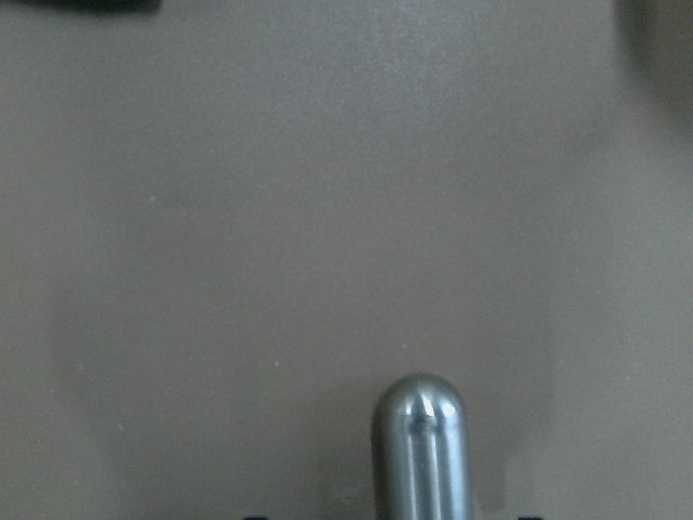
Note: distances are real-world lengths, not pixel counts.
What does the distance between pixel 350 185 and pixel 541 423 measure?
97mm

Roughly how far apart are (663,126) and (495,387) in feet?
0.320

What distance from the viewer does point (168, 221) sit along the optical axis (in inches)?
6.00

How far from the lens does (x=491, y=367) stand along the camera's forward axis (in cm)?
15.8

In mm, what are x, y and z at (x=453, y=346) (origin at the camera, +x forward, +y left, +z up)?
(157, -33, -28)

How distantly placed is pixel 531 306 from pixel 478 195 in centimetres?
3.9

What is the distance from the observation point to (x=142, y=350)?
0.154m

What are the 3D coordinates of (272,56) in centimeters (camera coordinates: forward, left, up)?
(15.1, 2.3, 6.1)

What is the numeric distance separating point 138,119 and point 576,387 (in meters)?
0.160

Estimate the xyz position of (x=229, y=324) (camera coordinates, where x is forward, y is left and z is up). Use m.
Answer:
(0.154, 0.037, -0.020)

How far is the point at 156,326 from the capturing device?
15.4 centimetres

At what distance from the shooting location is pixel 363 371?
0.157 m

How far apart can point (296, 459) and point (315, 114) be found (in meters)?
0.107

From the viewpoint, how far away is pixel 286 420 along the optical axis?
15.6 centimetres

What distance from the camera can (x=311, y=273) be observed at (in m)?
0.155

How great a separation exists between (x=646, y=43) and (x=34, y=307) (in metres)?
0.206

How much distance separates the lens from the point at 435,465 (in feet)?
0.462

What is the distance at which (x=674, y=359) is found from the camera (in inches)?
6.31
